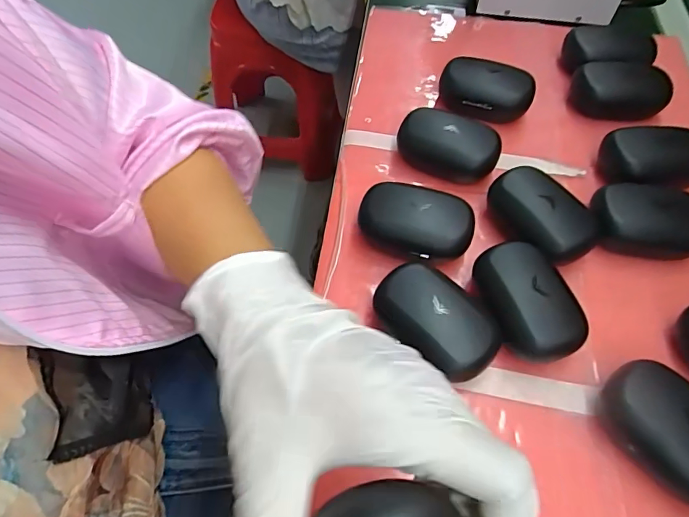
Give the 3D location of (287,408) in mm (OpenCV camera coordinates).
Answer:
(-20, 52, 157)

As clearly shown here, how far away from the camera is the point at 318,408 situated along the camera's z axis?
0.15 meters

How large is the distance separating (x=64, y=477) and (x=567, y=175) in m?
0.41

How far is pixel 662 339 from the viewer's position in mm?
322

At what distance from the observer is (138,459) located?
0.25 m

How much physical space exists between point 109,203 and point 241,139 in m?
0.11

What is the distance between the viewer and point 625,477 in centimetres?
27.6

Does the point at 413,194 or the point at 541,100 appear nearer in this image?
the point at 413,194

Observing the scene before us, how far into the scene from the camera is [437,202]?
1.122 feet

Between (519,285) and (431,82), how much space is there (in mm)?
253

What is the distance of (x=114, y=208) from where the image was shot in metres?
0.22

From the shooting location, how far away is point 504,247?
32.3cm

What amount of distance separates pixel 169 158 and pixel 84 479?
0.16m

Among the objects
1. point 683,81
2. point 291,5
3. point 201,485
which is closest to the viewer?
point 201,485

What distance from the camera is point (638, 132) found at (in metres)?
0.38

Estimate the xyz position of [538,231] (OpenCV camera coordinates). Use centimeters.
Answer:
(14.3, -2.0, 33.6)

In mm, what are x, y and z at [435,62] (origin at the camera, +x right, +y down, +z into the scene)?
(96, -205, 477)

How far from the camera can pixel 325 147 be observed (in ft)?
5.74

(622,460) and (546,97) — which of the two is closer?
(622,460)

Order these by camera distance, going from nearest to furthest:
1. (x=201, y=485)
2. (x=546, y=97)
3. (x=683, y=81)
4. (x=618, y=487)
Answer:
(x=618, y=487) < (x=201, y=485) < (x=546, y=97) < (x=683, y=81)

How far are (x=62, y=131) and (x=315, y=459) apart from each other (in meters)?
0.16

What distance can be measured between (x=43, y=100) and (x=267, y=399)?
0.14 meters

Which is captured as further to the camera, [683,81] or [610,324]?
[683,81]
